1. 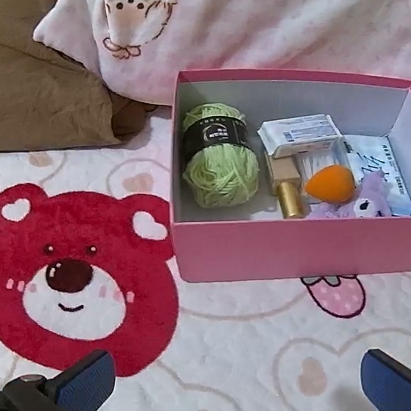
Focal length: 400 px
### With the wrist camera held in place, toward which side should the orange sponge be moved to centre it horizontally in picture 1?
Left

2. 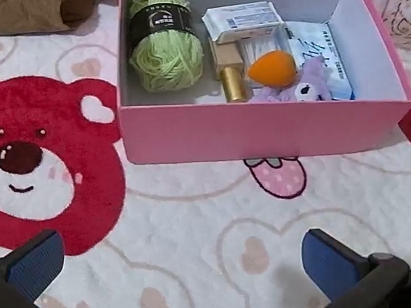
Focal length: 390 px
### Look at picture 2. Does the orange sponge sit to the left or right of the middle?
Right

